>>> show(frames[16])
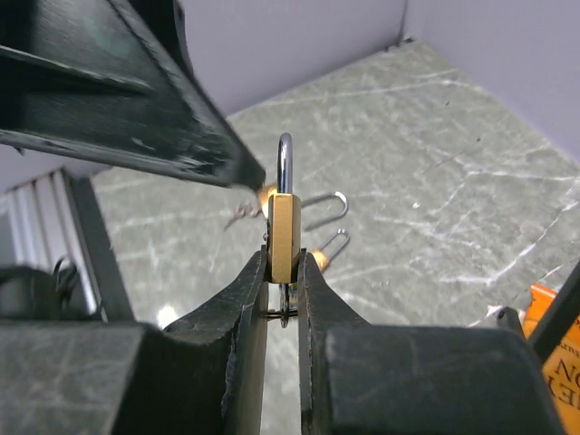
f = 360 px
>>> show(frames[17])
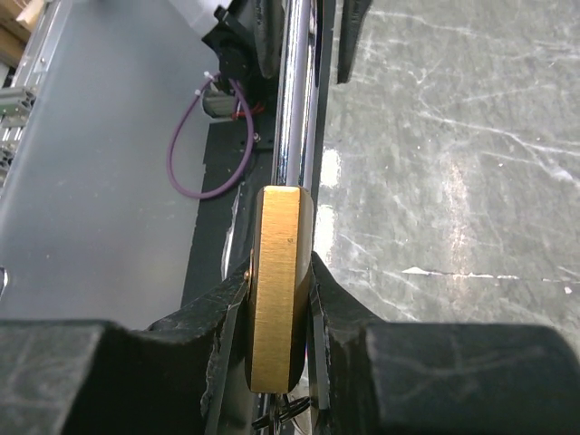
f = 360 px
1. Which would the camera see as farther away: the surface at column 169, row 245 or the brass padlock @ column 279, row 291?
the surface at column 169, row 245
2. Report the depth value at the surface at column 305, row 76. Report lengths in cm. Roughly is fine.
10 cm
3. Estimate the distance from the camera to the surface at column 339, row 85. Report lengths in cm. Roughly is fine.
48 cm
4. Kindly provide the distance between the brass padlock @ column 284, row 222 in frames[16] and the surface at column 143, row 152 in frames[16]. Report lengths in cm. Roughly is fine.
5 cm
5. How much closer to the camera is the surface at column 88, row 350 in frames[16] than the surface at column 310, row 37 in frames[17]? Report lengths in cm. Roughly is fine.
7 cm
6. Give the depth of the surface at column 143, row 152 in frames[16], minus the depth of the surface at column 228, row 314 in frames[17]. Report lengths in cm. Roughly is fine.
2 cm
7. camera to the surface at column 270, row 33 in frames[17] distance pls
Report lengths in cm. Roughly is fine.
13 cm
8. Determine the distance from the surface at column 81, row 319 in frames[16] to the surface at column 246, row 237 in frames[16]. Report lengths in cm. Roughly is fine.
25 cm
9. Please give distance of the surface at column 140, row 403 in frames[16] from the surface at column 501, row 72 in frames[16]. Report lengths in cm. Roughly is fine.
75 cm
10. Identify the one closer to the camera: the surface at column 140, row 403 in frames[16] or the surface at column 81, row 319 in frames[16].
the surface at column 140, row 403 in frames[16]
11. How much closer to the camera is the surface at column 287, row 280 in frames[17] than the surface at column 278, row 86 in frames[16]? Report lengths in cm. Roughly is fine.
63 cm
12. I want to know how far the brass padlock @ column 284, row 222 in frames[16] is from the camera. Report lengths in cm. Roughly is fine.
12 cm
